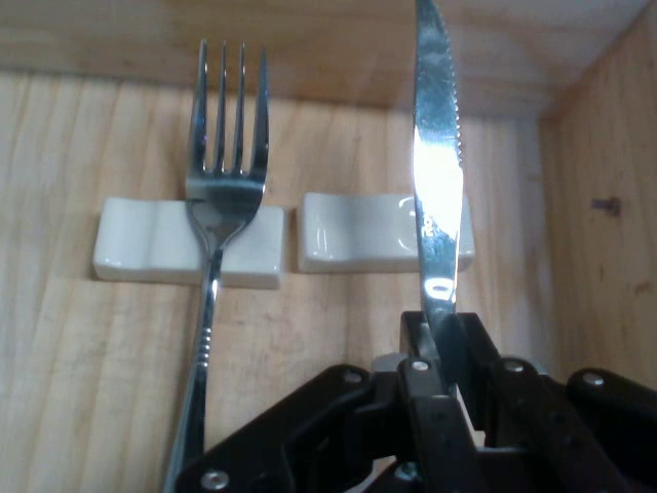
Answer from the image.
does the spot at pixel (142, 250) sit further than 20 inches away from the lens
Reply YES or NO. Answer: NO
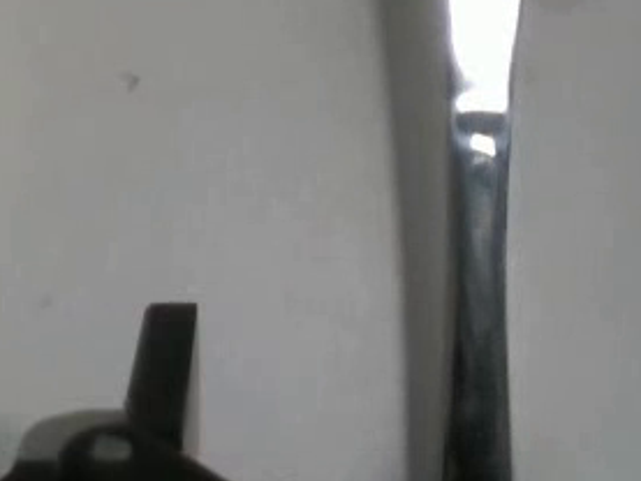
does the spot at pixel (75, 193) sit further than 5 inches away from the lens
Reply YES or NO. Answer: YES
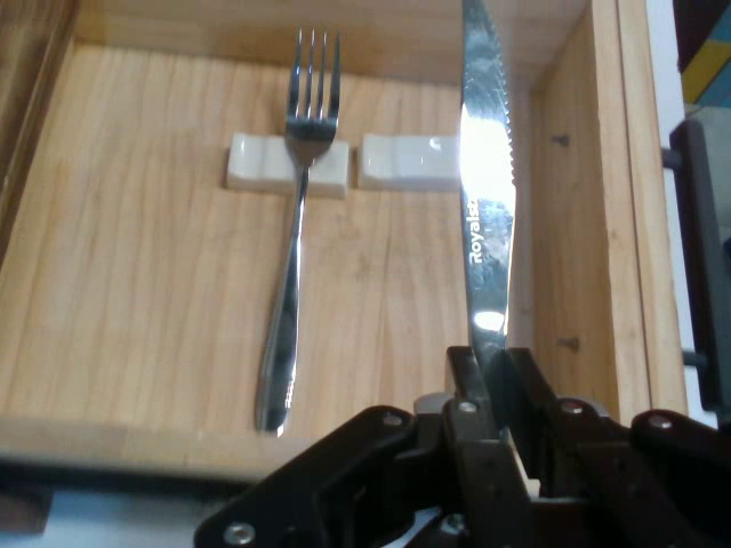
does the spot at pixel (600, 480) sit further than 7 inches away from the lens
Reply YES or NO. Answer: NO
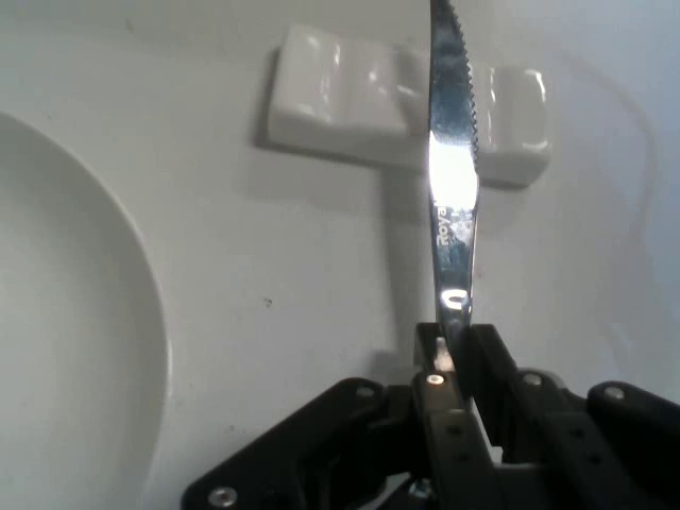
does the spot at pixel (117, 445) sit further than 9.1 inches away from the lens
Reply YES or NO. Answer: NO
